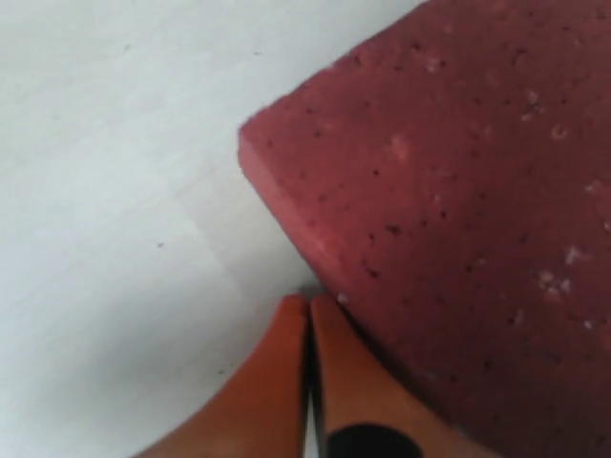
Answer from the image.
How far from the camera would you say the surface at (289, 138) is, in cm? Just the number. 10
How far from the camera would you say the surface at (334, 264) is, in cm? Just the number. 9
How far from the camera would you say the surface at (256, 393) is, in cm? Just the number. 7
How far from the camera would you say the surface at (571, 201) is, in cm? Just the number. 10
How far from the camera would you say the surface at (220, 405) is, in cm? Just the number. 7
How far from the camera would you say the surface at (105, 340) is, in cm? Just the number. 12
